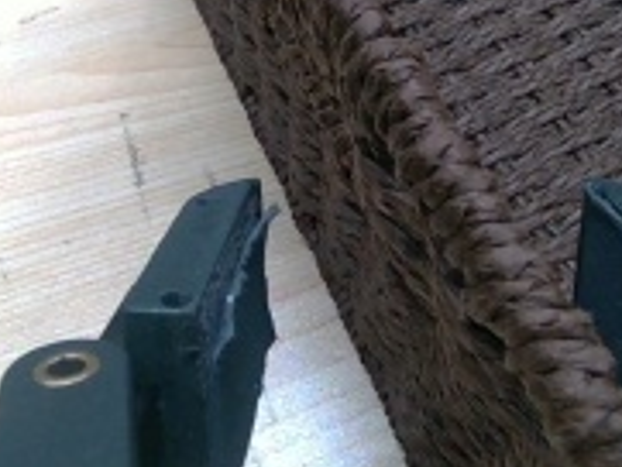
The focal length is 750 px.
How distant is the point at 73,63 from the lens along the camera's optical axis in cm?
25.1

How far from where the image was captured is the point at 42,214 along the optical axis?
0.224 metres

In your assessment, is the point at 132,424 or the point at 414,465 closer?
the point at 132,424

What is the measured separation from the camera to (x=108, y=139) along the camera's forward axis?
235mm

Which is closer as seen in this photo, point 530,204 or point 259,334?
point 259,334

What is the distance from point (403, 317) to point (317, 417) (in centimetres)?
7.5

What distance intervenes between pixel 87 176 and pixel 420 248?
16.0 centimetres

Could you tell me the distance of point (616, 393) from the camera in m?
0.068

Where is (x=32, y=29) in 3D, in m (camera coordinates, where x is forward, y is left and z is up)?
(0.260, 0.096, 0.071)

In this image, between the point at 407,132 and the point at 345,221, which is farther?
the point at 345,221

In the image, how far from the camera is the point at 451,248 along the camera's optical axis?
0.082m

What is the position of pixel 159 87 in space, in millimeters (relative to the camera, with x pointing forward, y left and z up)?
(244, 49, 48)

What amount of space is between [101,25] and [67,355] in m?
0.210

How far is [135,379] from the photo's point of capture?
7.6cm

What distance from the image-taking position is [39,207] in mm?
225

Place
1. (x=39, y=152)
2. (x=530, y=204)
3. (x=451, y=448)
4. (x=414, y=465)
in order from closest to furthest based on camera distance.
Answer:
(x=451, y=448) → (x=414, y=465) → (x=530, y=204) → (x=39, y=152)

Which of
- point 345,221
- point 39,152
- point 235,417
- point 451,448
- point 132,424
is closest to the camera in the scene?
point 132,424

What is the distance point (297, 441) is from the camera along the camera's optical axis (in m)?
0.189

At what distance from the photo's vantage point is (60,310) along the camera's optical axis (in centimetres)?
20.9

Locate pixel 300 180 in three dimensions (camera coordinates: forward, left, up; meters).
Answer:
(0.187, 0.002, 0.013)

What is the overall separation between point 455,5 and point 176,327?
197 millimetres

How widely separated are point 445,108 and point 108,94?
0.179 metres
